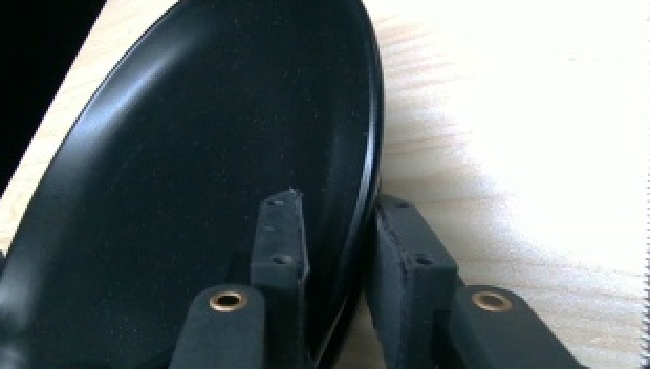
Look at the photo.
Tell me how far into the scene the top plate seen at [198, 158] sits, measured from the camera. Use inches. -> 7.8
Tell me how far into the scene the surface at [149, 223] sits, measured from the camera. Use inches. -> 8.0
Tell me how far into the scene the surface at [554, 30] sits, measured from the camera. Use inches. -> 6.2
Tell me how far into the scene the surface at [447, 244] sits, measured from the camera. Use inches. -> 5.6
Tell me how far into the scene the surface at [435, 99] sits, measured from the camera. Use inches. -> 6.8
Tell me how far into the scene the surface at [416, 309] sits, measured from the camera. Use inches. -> 2.9
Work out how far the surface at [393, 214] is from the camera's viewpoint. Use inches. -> 3.6
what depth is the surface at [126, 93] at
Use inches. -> 9.4
